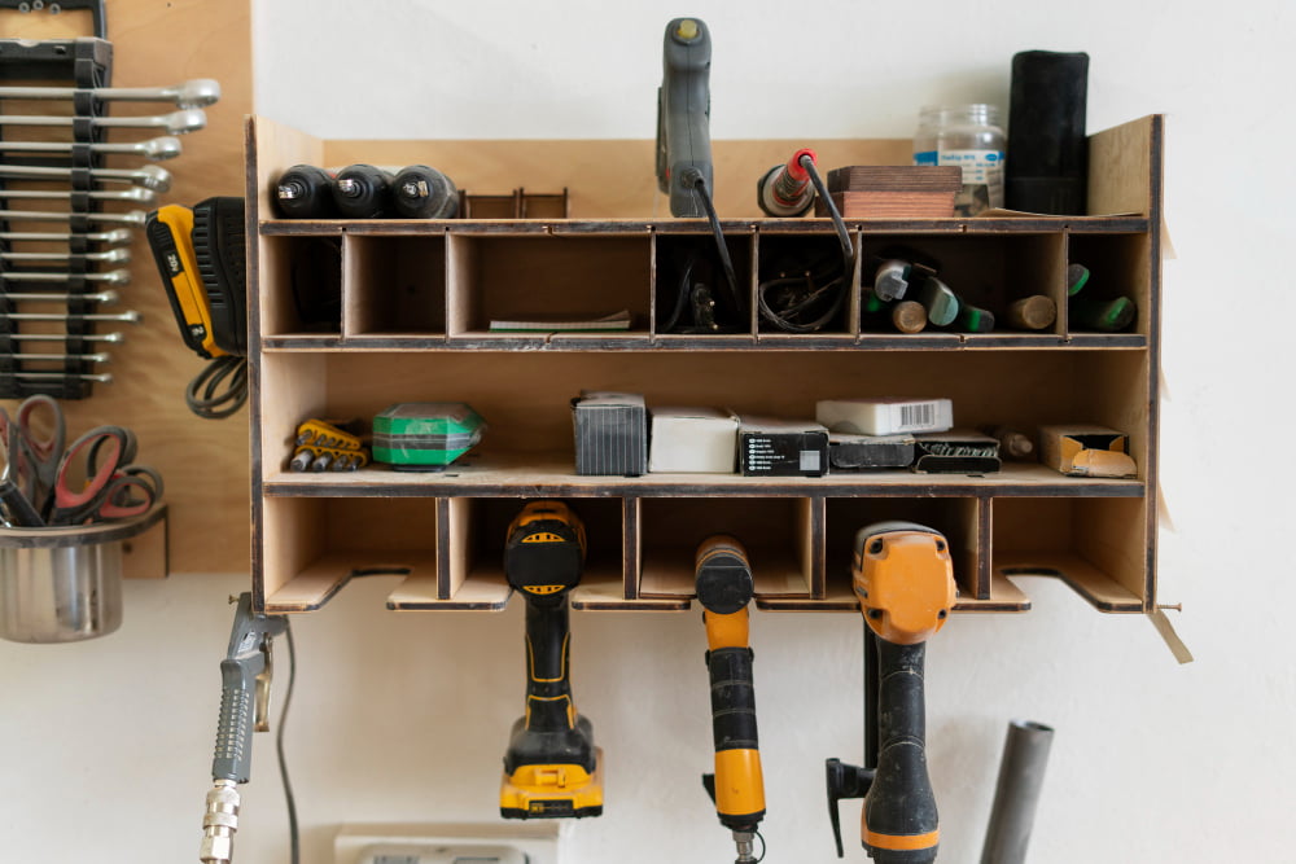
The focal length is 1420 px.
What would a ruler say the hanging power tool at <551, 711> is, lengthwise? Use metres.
Roughly 0.209 metres at its longest.
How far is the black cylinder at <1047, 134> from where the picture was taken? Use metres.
Approximately 0.957 metres.
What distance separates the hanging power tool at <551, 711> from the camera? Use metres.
I'd say 0.944 metres.
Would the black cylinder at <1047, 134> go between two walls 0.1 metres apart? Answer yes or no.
yes
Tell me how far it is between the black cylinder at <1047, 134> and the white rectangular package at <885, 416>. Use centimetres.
Somewhere around 22.6 centimetres.
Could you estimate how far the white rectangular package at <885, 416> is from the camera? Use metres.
That's 0.918 metres.
